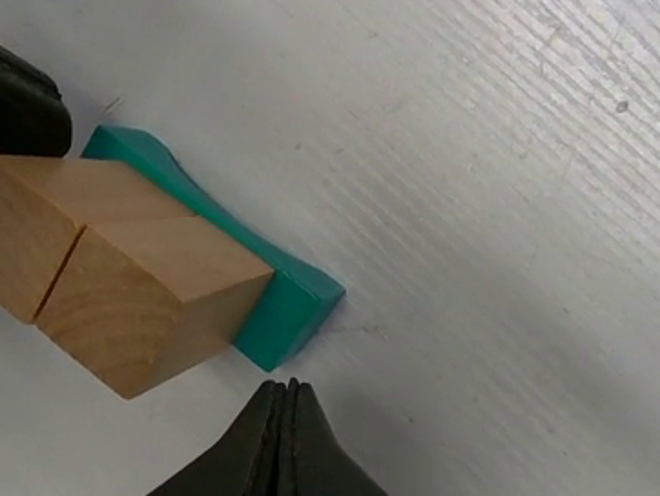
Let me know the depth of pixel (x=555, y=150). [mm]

182 millimeters.

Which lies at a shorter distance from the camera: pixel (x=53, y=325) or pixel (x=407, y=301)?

Pixel (x=53, y=325).

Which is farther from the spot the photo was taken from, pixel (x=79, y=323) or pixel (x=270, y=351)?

Pixel (x=270, y=351).

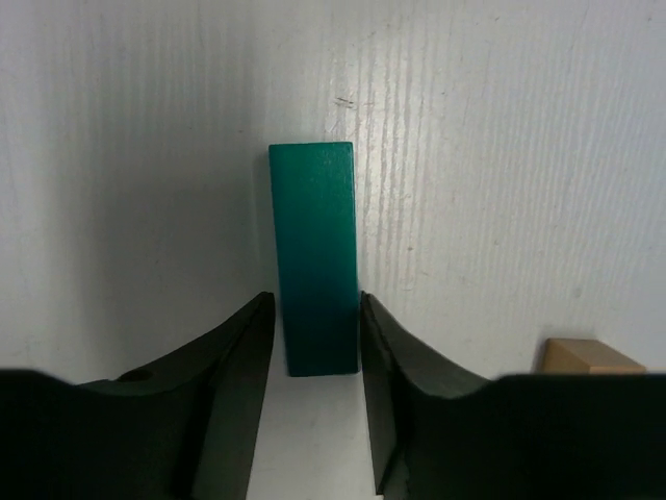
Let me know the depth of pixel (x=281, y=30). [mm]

131 millimeters.

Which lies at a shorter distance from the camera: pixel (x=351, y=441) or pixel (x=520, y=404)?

Pixel (x=520, y=404).

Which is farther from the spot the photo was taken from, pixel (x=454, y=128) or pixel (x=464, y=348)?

Pixel (x=464, y=348).

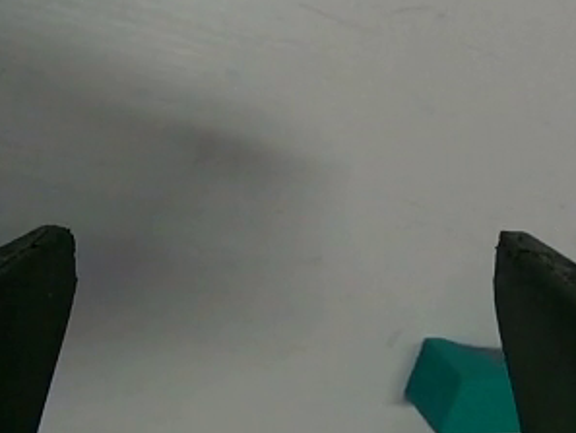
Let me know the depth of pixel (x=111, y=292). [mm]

222 millimeters.

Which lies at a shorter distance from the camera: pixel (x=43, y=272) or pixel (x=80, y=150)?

Pixel (x=43, y=272).

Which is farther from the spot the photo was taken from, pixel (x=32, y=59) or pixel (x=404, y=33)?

Pixel (x=404, y=33).

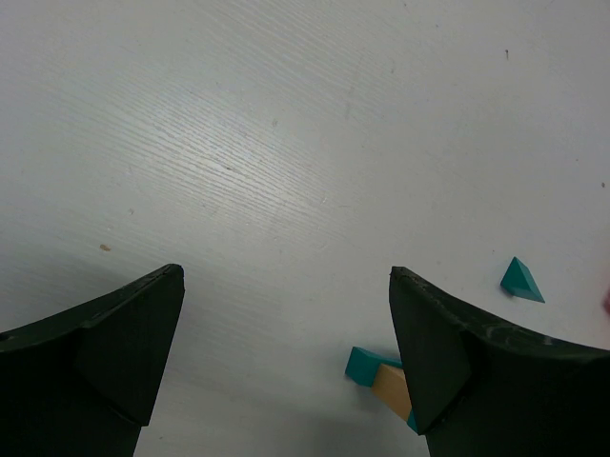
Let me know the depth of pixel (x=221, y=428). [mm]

287 millimeters.

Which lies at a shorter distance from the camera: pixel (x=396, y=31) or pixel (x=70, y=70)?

Pixel (x=70, y=70).

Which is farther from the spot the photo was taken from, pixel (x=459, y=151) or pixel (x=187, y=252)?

Pixel (x=459, y=151).

